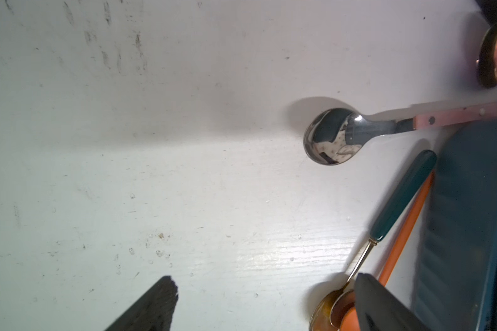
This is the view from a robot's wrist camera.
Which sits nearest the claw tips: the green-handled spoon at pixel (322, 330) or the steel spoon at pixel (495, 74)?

green-handled spoon

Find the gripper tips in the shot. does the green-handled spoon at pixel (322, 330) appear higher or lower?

lower

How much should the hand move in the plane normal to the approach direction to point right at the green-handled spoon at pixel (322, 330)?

5.0 cm right, then 12.7 cm down

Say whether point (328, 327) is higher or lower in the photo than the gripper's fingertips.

lower

